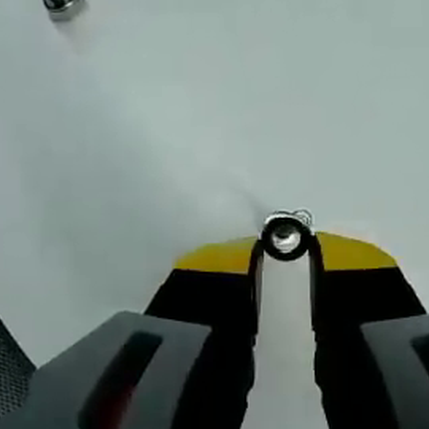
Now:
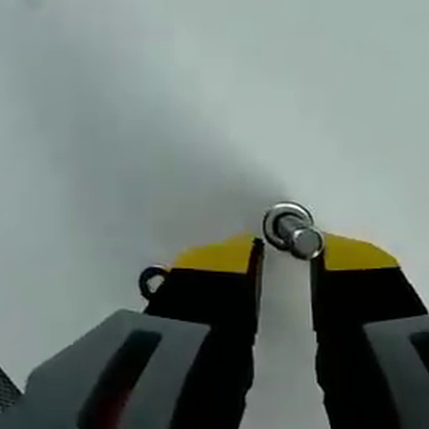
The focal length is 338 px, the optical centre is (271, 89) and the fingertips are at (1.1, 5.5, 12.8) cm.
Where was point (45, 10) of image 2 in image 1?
[88, 57]
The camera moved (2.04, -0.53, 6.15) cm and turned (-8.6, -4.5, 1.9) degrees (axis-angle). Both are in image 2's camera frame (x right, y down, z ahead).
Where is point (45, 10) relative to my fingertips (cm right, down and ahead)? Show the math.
Match in image 1: (88, 57)
Lens distortion: too large to triangulate
Estimated depth ≈ 16.4 cm
Right of the camera ≈ -13.5 cm
Down from the camera ≈ -4.7 cm
Offset = (right, down, depth) − fingertips = (-13.5, -4.7, 16.4) − (1.1, 5.5, 12.8) = (-14.6, -10.2, 3.6) cm
Between the fingers? no
